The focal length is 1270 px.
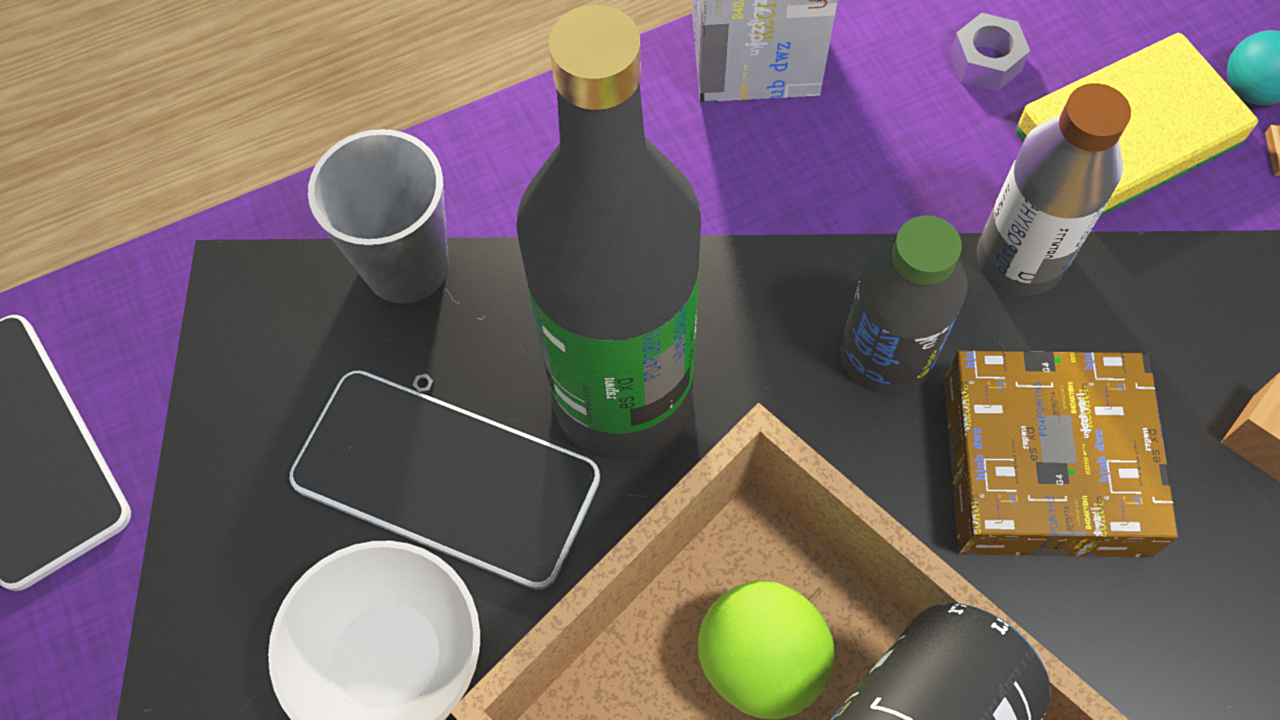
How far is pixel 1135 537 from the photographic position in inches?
24.28

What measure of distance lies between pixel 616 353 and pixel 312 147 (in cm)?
120.5

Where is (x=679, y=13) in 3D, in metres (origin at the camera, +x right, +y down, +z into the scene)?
(0.054, -0.471, 1.727)

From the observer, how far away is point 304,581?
618 mm

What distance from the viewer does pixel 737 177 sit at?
0.747 metres

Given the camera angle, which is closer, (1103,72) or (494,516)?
(494,516)

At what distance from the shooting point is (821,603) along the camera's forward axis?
2.098 feet

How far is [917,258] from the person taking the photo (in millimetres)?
586

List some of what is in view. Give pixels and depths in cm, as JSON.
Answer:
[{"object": "bottle", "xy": [1055, 192], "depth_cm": 62.1}, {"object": "box", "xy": [1057, 455], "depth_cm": 63.3}]

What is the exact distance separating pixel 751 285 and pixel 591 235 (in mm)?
247

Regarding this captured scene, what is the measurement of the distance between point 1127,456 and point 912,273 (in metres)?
0.152

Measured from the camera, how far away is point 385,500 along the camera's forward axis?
2.167 ft

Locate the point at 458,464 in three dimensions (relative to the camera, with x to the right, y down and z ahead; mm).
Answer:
(-96, 55, 668)

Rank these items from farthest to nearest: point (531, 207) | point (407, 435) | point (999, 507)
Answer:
point (407, 435)
point (999, 507)
point (531, 207)

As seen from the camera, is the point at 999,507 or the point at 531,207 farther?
the point at 999,507

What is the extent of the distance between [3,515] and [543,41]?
118.5 cm

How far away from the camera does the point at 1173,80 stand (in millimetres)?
740

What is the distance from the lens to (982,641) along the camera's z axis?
1.699 feet
